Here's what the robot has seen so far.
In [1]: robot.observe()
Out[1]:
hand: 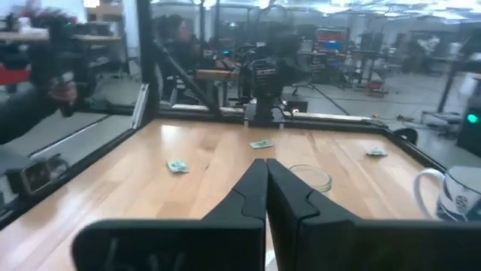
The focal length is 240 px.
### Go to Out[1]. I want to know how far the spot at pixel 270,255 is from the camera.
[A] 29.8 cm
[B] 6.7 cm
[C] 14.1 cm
[A] 29.8 cm

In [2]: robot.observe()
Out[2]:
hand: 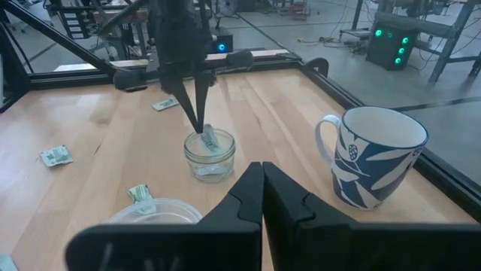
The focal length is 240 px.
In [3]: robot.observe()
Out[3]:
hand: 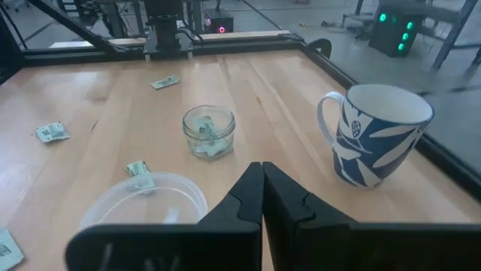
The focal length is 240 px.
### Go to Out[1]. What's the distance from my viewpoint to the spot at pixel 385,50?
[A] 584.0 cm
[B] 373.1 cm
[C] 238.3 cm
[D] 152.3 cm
[B] 373.1 cm

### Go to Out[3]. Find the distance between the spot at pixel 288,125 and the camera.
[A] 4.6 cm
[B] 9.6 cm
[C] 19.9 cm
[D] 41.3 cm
[D] 41.3 cm

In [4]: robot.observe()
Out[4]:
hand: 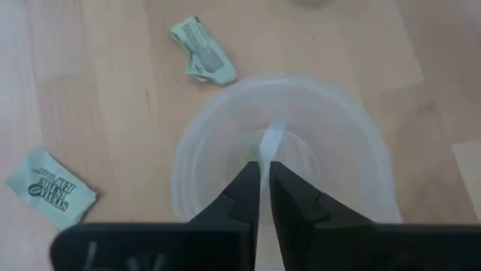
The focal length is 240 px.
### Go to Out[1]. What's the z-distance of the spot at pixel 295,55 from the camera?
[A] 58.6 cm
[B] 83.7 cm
[A] 58.6 cm

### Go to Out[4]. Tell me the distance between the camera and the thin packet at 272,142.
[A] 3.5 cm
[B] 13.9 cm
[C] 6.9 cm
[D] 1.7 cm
[B] 13.9 cm

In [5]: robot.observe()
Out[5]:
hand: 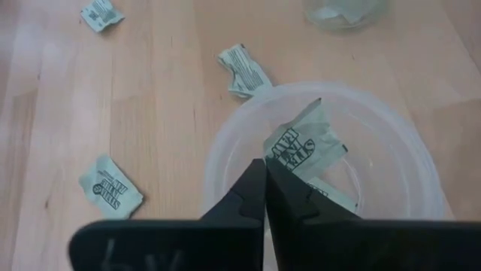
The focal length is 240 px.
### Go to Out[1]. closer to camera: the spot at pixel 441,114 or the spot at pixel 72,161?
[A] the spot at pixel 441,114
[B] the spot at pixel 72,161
[B] the spot at pixel 72,161

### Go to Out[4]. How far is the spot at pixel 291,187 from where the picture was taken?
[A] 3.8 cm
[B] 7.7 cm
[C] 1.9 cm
[B] 7.7 cm

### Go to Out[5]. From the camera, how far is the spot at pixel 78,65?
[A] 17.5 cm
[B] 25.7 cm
[B] 25.7 cm

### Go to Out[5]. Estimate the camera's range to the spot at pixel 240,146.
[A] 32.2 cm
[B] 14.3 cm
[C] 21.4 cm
[B] 14.3 cm

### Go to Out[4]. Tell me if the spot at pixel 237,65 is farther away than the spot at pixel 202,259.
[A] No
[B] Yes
[B] Yes

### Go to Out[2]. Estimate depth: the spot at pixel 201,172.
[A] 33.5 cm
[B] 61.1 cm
[A] 33.5 cm

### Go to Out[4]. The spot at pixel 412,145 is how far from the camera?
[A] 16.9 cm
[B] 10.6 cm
[A] 16.9 cm

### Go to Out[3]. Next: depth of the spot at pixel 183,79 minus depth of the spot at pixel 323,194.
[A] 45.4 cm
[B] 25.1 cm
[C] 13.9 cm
[B] 25.1 cm

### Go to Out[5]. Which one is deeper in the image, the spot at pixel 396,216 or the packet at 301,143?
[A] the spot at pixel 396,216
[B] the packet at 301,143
[A] the spot at pixel 396,216

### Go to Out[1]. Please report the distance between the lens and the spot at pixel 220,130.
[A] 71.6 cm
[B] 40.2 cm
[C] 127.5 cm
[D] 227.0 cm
[A] 71.6 cm

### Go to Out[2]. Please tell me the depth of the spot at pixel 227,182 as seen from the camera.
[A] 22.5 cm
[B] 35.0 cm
[B] 35.0 cm

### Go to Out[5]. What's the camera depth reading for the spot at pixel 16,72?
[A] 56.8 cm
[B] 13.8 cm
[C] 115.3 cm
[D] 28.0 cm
[D] 28.0 cm

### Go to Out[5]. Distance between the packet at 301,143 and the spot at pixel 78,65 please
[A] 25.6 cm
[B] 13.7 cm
[A] 25.6 cm

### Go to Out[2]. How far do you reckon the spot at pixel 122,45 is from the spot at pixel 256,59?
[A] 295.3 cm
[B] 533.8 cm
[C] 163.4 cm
[C] 163.4 cm

